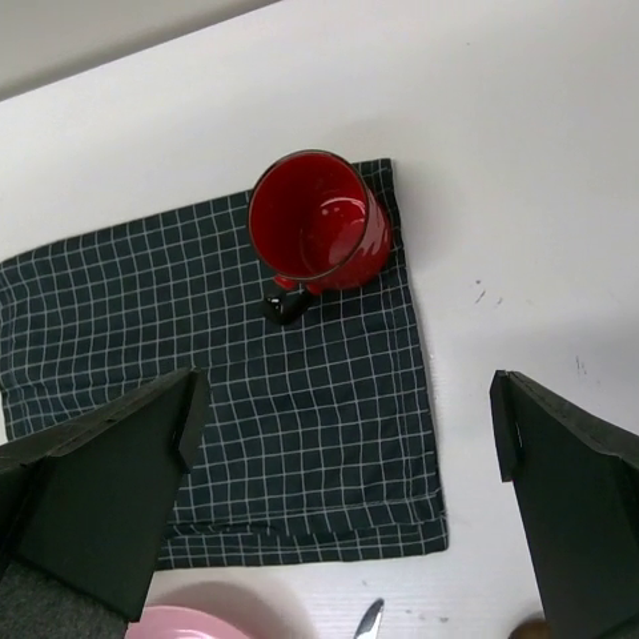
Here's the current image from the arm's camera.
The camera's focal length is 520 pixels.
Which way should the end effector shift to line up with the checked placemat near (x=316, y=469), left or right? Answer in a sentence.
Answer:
To line up with the checked placemat, the gripper must shift left.
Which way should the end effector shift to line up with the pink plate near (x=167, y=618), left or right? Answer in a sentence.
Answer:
To line up with the pink plate, the gripper must shift left.
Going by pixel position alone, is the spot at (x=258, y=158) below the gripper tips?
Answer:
No.
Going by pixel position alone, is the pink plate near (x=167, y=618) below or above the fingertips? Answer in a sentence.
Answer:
The pink plate near (x=167, y=618) appears below the fingertips in the picture.
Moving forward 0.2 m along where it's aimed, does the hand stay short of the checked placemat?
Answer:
No
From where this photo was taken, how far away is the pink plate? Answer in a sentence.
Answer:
The z-distance from the camera to the pink plate is 0.436 m.
